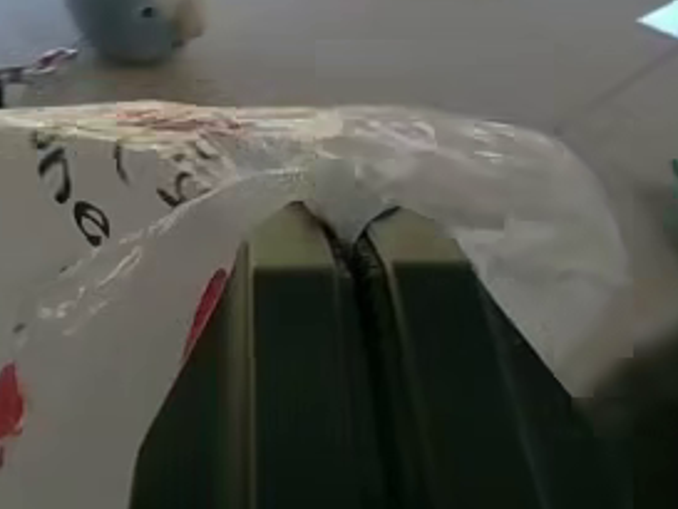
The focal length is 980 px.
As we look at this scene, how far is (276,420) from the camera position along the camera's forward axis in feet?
0.21

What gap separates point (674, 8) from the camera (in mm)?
684

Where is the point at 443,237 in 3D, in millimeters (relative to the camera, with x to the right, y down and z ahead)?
(9, -2, 89)

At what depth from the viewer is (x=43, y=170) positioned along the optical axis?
13.2cm

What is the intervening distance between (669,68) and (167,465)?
23.61 inches

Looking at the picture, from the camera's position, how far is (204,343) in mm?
74

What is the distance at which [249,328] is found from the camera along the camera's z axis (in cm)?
7.2

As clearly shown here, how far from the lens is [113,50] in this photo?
50.1cm

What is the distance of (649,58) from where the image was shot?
0.62 m

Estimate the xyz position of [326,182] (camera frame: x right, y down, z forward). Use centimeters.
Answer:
(-0.1, -0.8, 10.6)

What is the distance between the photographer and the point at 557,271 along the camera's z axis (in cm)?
13.5

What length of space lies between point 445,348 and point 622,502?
0.01 metres

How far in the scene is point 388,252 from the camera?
0.277ft

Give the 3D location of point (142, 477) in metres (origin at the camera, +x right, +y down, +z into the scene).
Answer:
(-0.013, 0.015, 0.066)
